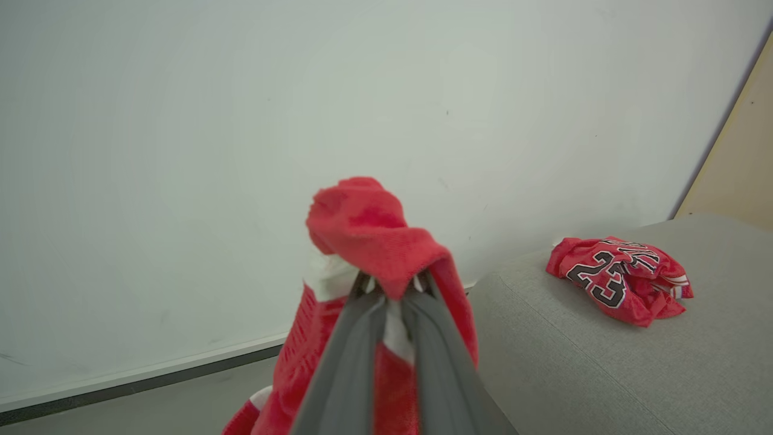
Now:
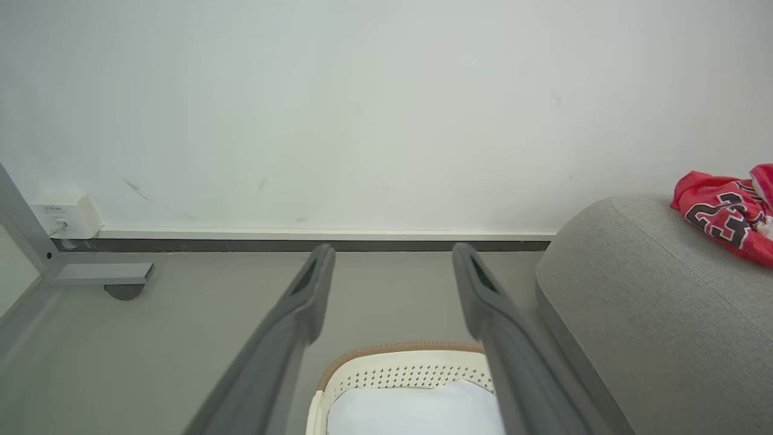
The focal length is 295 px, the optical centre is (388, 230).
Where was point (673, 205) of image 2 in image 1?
[550, 271]
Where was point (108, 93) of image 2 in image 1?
out of view
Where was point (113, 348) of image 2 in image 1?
out of view
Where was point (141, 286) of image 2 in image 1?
out of view
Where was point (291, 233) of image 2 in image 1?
[204, 357]
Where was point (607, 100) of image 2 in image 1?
[480, 175]
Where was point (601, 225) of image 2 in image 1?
[494, 299]
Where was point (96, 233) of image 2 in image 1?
out of view
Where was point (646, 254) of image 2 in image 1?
[532, 325]
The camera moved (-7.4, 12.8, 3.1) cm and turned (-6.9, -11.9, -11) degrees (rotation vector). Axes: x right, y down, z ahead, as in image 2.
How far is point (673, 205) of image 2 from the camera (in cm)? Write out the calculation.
Same point in image 1: (550, 271)
Lens distortion: too large to triangulate
Depth ≈ 48.8 cm
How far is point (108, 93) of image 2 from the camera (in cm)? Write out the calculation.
Same point in image 1: out of view, so can't triangulate
Depth ≈ 50.6 cm
